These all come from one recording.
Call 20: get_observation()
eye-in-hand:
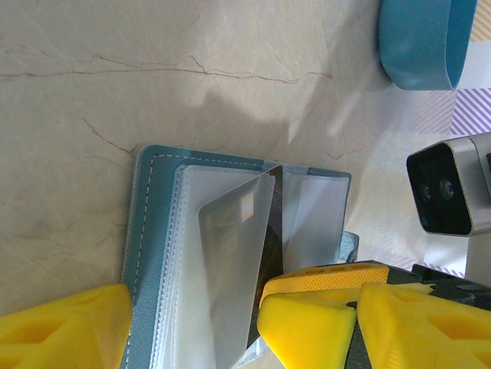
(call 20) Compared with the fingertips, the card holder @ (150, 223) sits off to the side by 1.1 inches to the left.
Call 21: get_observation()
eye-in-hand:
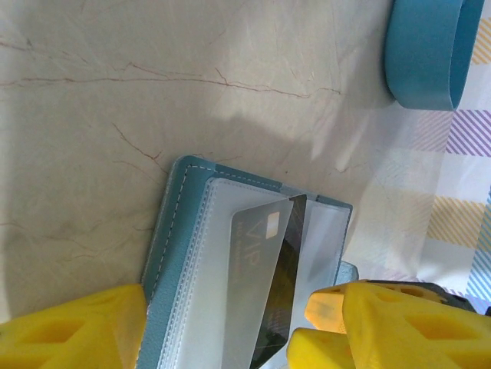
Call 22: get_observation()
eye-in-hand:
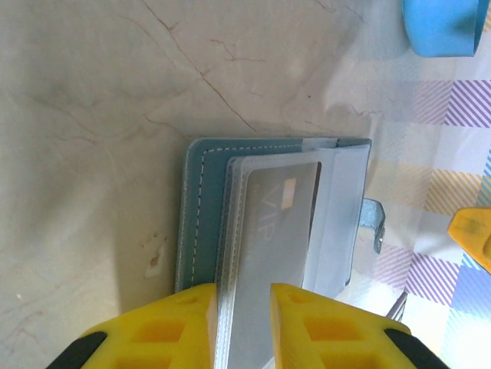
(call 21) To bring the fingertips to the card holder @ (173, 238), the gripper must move 0.9 inches to the left, 0.6 inches up and 0.4 inches forward.
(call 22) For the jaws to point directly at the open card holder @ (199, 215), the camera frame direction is up.
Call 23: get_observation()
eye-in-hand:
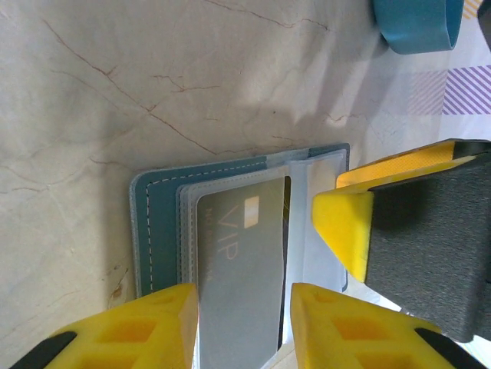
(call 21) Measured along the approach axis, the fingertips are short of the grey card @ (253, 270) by 1.1 inches.
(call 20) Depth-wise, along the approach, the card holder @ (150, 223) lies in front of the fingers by 0.4 inches.
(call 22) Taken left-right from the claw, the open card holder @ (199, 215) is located 0.5 inches to the left.
